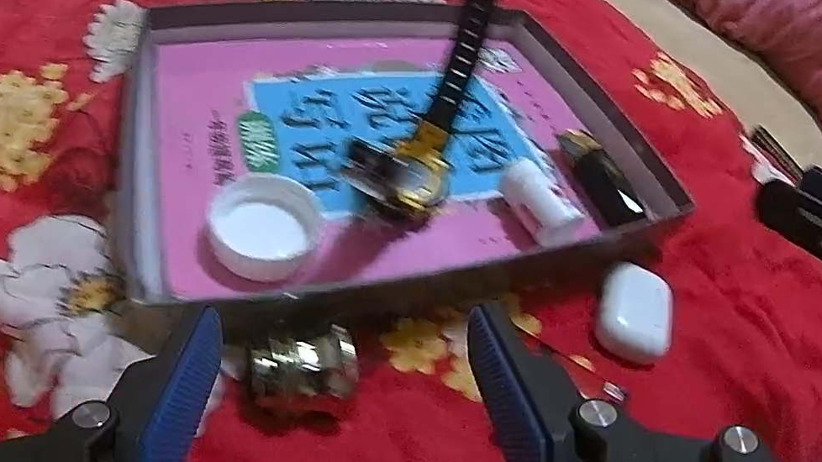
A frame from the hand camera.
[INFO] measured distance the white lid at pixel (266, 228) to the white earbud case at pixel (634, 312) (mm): 188
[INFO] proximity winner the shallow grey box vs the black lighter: black lighter
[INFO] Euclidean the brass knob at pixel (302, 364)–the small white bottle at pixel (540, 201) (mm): 146
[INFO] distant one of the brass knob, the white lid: white lid
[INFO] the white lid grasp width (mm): 50
